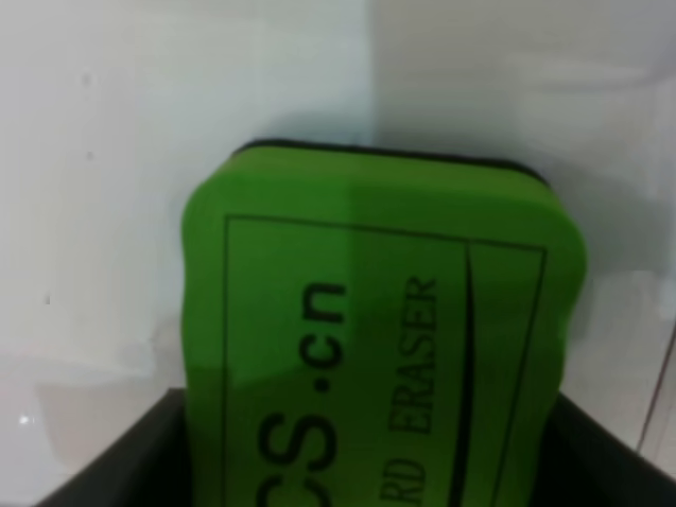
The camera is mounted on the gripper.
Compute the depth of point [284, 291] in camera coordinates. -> 3.7 inches
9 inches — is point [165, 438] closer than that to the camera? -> Yep
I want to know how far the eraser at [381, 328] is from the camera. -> 3.8 inches
